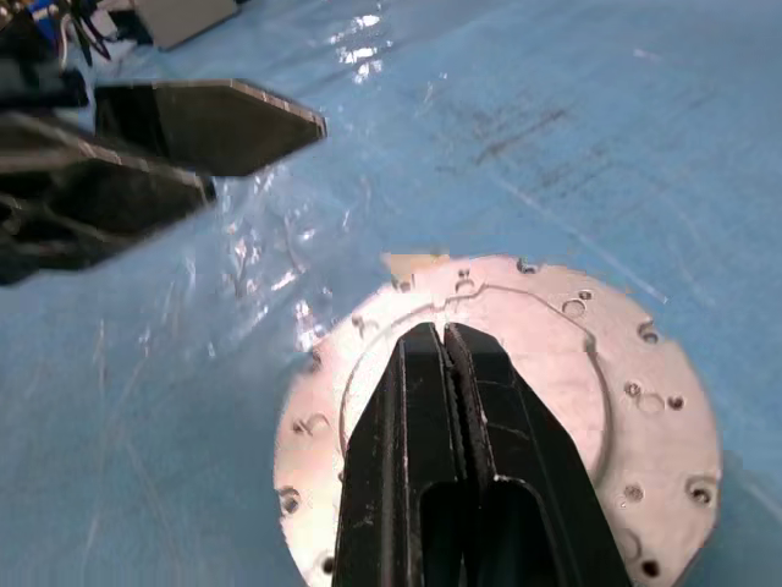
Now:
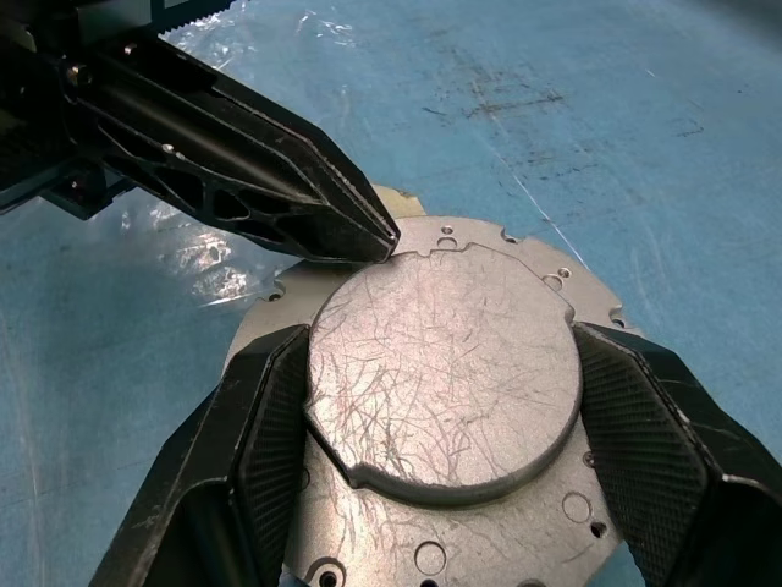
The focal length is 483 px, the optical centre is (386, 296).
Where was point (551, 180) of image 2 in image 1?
[570, 195]
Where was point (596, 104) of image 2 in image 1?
[599, 106]
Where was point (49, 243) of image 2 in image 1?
[159, 385]
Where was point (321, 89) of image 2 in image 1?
[344, 183]
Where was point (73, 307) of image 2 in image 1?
[186, 433]
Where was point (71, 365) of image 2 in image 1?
[193, 482]
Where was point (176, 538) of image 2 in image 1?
on the gripper
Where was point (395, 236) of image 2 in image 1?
moved
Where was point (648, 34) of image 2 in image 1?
[636, 19]
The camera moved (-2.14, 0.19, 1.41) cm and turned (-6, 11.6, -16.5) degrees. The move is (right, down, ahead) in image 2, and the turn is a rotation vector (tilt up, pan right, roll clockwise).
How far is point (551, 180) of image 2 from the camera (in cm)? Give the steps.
In image 1: (570, 195)
Lens distortion: small
Without the rotation = (570, 195) rotated by (6, -11.6, 16.5) degrees = (495, 190)
Parallax in x = 495 - 551 = -56 px
Pixels from centre = 495 - 386 = 109 px
Depth = (focal length × move right - pixels from centre × move ahead) / parallax = (483 × (-2.14) - 109 × 1.41) / (-56) = (-1033.62 - 153.69) / (-56) = -1187.31 / (-56) = 21.2 cm
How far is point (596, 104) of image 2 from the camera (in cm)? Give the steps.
In image 1: (599, 106)
Lens distortion: small
Without the rotation = (599, 106) rotated by (6, -11.6, 16.5) degrees = (547, 116)
Parallax in x = 547 - 596 = -49 px
Pixels from centre = 547 - 386 = 161 px
Depth = (focal length × move right - pixels from centre × move ahead) / parallax = (483 × (-2.14) - 161 × 1.41) / (-49) = (-1033.62 - 227.01) / (-49) = -1260.63 / (-49) = 25.7 cm
